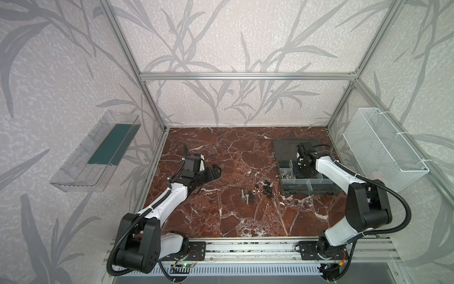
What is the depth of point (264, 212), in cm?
86.2
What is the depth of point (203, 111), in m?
1.181
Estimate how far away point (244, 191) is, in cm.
93.3
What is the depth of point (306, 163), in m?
0.690
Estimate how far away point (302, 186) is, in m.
0.945
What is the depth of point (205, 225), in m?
0.827
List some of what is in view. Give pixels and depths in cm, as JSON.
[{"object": "pile of screws and nuts", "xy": [249, 199], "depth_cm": 89.4}, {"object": "silver wing nut in box", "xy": [285, 175], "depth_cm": 96.4}, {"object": "black socket screw", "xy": [268, 189], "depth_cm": 93.2}, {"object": "aluminium base rail", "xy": [236, 248], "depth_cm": 77.4}]
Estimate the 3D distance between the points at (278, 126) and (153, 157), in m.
0.873
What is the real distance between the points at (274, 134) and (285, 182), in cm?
36.9
